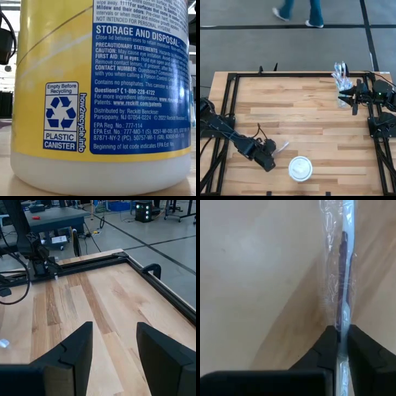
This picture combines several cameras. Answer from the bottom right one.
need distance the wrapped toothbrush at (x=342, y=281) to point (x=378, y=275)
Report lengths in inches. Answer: 1.1
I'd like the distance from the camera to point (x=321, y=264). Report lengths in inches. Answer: 4.3
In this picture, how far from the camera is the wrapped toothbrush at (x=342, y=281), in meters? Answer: 0.108
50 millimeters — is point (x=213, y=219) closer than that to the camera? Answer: No.
